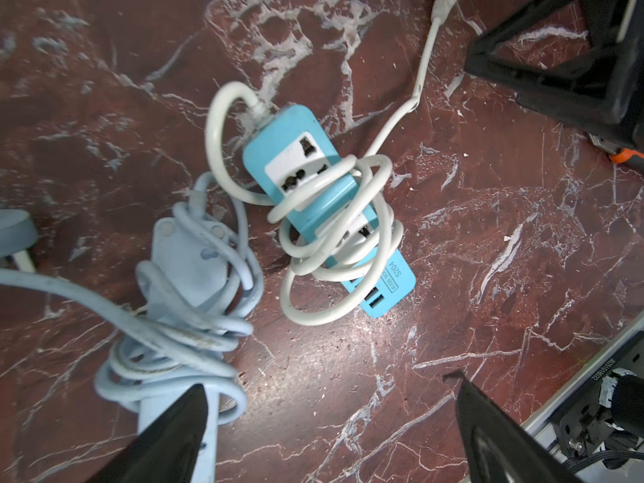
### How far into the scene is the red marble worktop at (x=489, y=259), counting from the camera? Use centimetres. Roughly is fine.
roughly 29 cm

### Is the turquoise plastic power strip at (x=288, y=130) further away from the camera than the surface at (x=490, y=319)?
nope

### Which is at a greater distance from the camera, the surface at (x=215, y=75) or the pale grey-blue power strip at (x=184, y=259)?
the surface at (x=215, y=75)

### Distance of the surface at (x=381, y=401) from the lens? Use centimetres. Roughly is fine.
roughly 26 cm

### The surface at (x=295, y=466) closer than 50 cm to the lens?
yep

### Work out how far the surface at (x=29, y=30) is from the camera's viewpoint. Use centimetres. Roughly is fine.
roughly 18 cm

